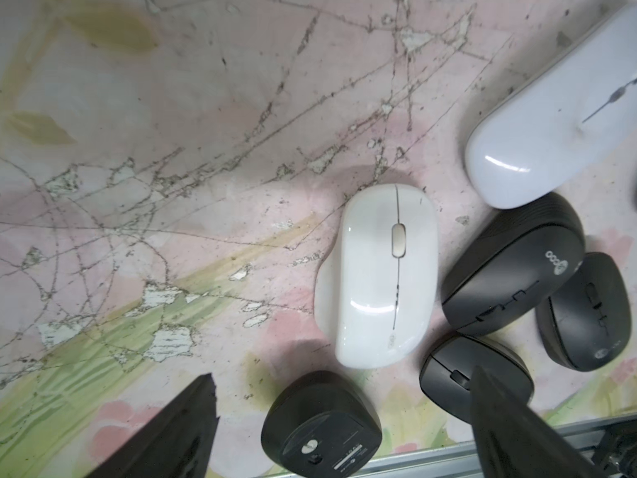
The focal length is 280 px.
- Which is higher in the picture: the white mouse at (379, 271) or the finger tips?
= the white mouse at (379, 271)
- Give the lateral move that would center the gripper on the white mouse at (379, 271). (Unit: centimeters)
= 2 to the right
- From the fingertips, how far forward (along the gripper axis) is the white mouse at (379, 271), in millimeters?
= 54
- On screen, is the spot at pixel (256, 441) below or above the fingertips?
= below
